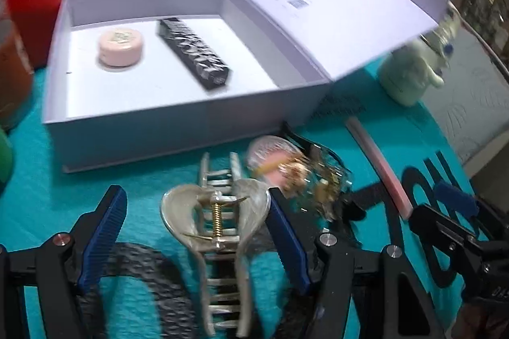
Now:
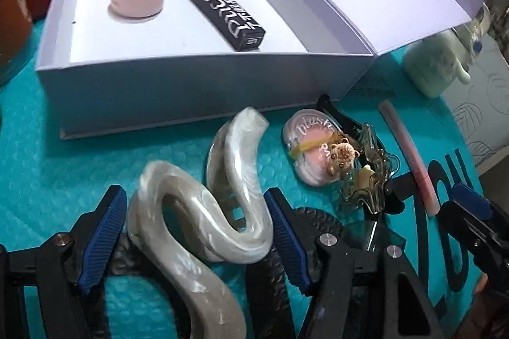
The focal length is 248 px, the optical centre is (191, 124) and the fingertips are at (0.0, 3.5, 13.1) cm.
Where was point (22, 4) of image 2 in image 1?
[24, 60]
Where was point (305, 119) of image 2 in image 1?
[263, 145]
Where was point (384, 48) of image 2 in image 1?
[340, 73]
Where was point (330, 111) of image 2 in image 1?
[290, 135]
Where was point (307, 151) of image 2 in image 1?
[266, 173]
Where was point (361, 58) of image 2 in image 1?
[316, 86]
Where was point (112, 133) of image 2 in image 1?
[105, 167]
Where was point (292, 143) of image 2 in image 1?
[252, 166]
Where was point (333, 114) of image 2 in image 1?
[294, 138]
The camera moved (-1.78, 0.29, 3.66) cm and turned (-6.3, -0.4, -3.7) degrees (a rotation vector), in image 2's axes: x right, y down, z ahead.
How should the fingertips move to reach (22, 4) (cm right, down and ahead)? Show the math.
Same point in image 1: (24, 60)
Lens distortion: too large to triangulate
Depth by eye ≈ 13.6 cm
Right of the camera ≈ -12.6 cm
Down from the camera ≈ -9.0 cm
Offset = (right, down, depth) − fingertips = (-12.6, -9.0, 13.6) − (0.0, 3.5, 13.1) = (-12.6, -12.5, 0.5) cm
Between the fingers? no
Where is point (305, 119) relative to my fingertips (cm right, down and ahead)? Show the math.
Same point in image 1: (263, 145)
Lens distortion: too large to triangulate
Depth by eye ≈ 15.6 cm
Right of the camera ≈ 7.7 cm
Down from the camera ≈ -0.3 cm
Offset = (right, down, depth) − fingertips = (7.7, -0.3, 15.6) − (0.0, 3.5, 13.1) = (7.7, -3.8, 2.5) cm
Between the fingers? no
